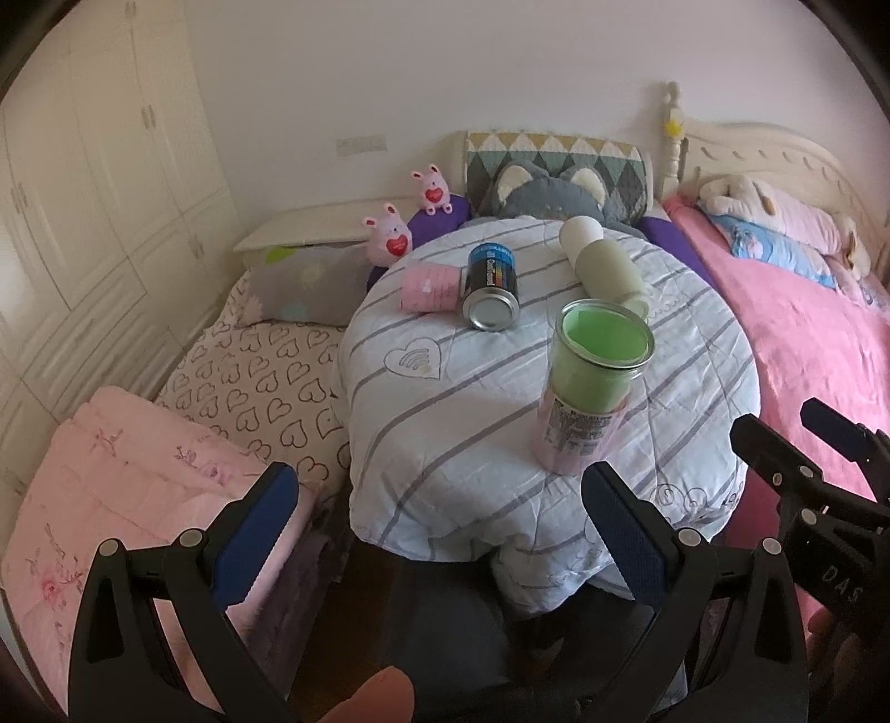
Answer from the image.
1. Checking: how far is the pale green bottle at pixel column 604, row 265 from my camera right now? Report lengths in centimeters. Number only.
36.9
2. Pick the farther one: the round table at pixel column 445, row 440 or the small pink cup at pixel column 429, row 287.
small pink cup
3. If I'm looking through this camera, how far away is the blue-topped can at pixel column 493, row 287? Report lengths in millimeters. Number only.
356
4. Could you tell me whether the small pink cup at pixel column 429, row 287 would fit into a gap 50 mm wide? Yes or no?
No.
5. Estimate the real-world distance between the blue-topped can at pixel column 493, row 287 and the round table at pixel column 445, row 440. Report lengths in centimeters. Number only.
16.8
